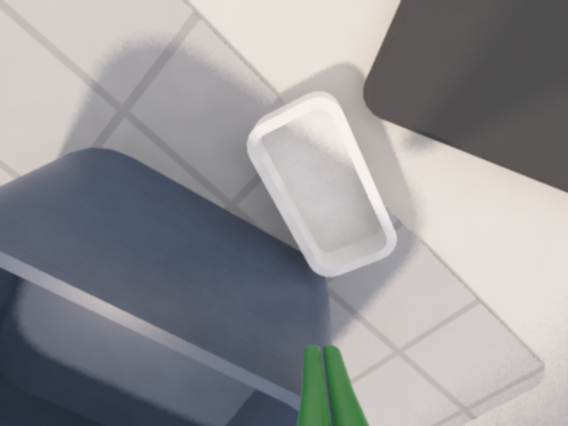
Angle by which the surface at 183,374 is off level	0 degrees
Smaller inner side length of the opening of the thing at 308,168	3.0 cm
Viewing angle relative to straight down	25 degrees
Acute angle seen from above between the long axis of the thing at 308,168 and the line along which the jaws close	63 degrees
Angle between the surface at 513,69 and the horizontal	0 degrees
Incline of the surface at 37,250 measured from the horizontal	90 degrees
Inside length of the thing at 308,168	6.4 cm
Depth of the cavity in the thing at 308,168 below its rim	1.4 cm
